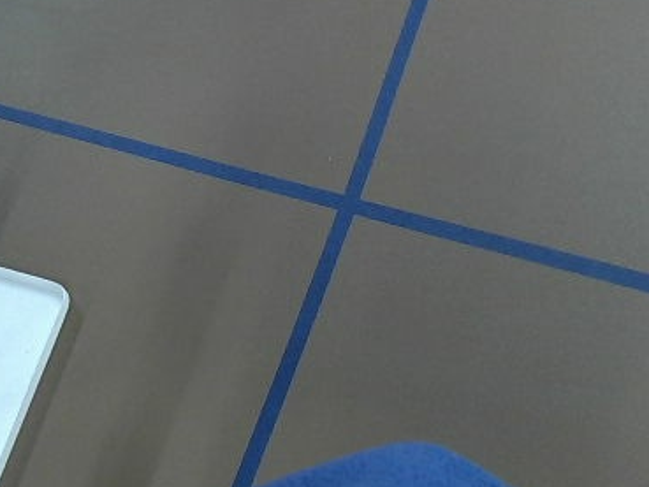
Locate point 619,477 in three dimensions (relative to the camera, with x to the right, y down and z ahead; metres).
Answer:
(0.146, 0.117, 0.420)

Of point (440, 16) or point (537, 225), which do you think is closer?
point (537, 225)

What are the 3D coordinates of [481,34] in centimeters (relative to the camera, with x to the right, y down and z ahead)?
(9.6, -12.9, 52.5)

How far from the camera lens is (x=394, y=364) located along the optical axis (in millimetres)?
454

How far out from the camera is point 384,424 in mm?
442

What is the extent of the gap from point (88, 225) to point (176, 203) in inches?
2.35

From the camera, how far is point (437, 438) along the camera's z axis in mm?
436

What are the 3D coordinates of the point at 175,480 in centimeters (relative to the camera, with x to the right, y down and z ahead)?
(-8.3, 13.3, 44.4)

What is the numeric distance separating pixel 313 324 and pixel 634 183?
0.19 metres

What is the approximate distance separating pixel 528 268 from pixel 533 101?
0.10 meters

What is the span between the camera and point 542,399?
0.44 meters

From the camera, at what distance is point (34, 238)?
0.51m

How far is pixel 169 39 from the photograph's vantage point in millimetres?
557

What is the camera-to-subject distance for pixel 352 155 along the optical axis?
50.5 cm

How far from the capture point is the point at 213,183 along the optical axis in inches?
20.11

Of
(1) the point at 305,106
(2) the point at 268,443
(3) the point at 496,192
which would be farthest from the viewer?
(1) the point at 305,106

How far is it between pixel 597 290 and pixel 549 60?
14.7cm

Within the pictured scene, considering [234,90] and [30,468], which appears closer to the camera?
[30,468]

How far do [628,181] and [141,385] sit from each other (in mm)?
299

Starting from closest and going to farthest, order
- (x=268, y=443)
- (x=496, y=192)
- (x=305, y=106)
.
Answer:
(x=268, y=443) < (x=496, y=192) < (x=305, y=106)

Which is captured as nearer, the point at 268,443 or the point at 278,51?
the point at 268,443

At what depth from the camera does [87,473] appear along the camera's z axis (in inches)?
17.79

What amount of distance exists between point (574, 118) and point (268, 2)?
21.2cm
